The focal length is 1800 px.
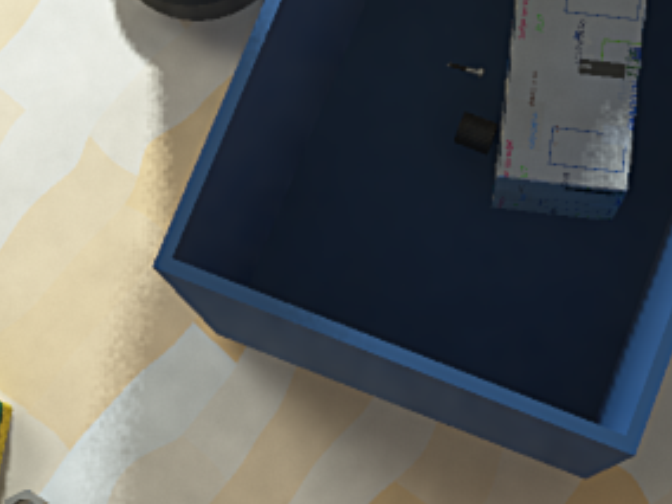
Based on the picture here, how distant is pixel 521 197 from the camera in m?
0.89

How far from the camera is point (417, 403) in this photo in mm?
847

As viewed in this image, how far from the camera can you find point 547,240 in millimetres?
918

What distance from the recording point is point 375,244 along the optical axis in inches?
36.29

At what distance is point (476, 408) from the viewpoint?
750 mm

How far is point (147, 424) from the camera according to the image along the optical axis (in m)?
0.92

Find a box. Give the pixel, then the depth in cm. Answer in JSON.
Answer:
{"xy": [573, 69], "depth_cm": 85.2}

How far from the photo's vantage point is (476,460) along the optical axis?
0.90 meters

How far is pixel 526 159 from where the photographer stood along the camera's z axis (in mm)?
846
